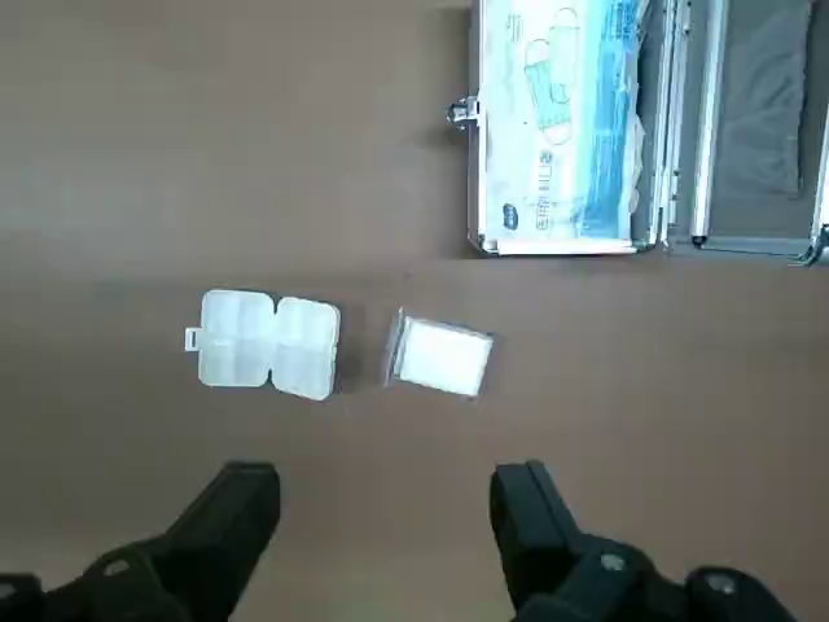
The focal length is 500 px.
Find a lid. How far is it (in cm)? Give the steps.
Pixel: (246, 342)
Endpoints: (185, 332), (334, 352)
Size in pixels = sqrt((334 - 185)^2 + (352 - 332)^2) = 150 px
Real size ≈ 16.6 cm
Depth = focal length * real size / size in pixels = 500 * 16.6 / 150 = 55.3 cm
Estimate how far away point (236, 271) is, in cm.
56.7
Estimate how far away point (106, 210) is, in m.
0.556
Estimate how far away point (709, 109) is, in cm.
41.4
